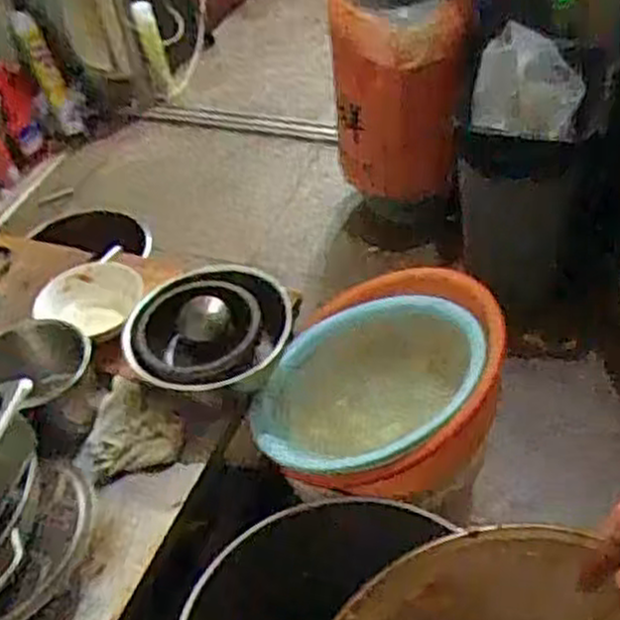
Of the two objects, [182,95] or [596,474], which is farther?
[182,95]

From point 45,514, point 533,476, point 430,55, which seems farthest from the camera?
point 430,55

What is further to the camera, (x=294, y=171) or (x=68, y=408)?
(x=294, y=171)

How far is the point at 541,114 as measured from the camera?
70.61 inches

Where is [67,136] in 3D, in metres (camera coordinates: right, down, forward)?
(-0.763, -0.544, 2.658)

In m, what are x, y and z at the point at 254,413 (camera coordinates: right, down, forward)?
(-0.082, 0.154, 1.185)

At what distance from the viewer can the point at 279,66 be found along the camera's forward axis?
282.7 cm

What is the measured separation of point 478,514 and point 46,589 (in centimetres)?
85.9

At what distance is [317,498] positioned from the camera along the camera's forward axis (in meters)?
1.08

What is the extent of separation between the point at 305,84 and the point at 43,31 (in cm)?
81.9

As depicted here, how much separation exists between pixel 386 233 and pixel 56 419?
51.05 inches

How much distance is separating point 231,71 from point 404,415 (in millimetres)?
1971

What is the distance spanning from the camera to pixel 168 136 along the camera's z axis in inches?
93.80

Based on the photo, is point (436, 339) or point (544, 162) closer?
point (436, 339)

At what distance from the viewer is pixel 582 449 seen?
1.60 m

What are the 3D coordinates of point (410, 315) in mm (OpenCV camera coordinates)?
(149, 9, 1173)

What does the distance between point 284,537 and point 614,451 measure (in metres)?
0.83

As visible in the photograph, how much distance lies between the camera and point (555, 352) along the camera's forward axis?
5.890ft

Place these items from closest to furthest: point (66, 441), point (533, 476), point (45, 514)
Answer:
point (45, 514) → point (66, 441) → point (533, 476)

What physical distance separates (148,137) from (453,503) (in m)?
1.67

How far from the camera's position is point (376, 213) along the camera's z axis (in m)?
2.23

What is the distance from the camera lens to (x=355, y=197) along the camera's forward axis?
2.19 m

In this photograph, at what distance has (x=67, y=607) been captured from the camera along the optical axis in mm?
937
